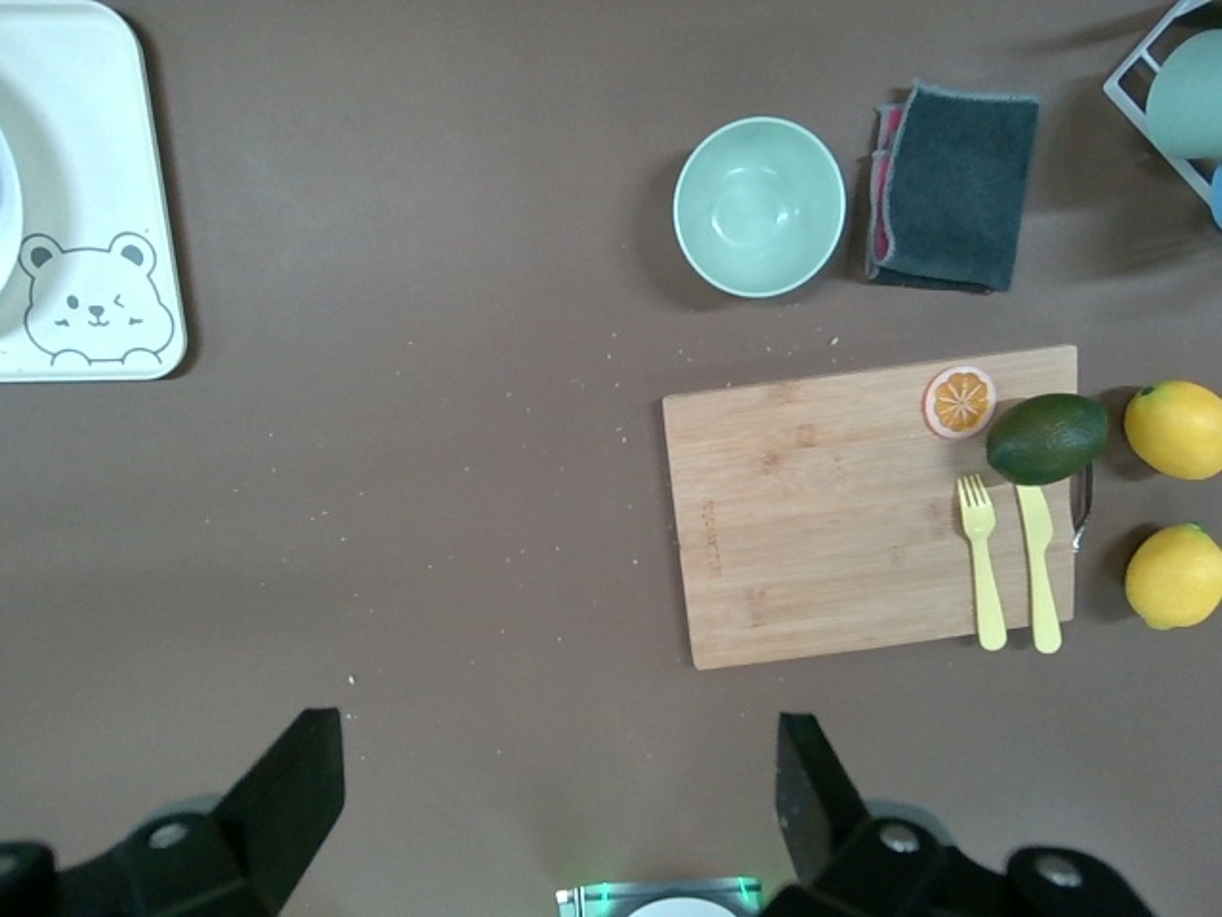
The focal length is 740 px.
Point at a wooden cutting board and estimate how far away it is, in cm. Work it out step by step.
Position in the image: (816, 505)
Edges: (867, 371), (902, 642)
Apparent span = sqrt((902 - 867)**2 + (642 - 371)**2) = 273 px
True span ~ 23.7 cm
Depth = focal length * true span / apparent span = 740 * 23.7 / 273 = 64.2 cm
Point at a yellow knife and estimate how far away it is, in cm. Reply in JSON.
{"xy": [1037, 520], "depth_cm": 60.5}
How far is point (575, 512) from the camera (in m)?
0.619
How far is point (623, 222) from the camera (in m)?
0.568
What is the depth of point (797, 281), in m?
0.528
